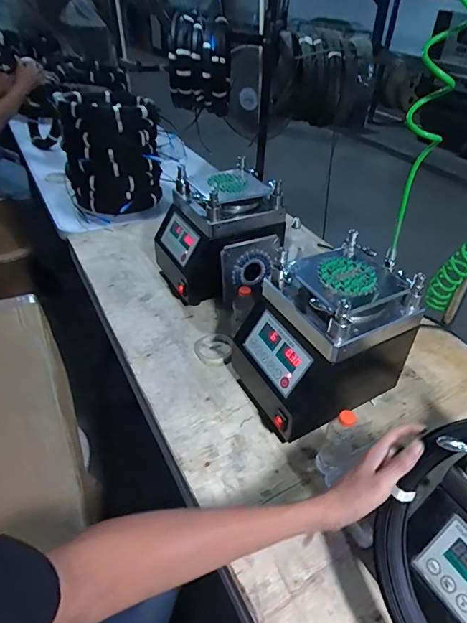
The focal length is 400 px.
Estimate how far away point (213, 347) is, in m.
0.911
